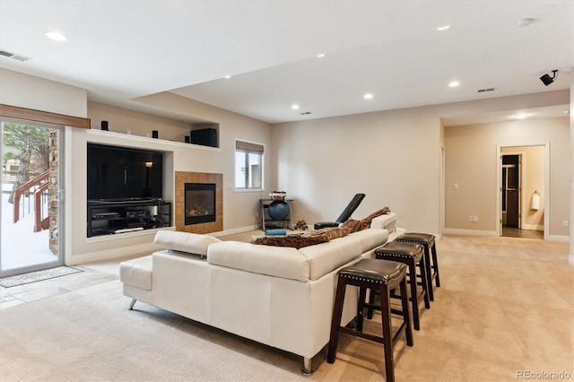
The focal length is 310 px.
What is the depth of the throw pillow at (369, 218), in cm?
344.3
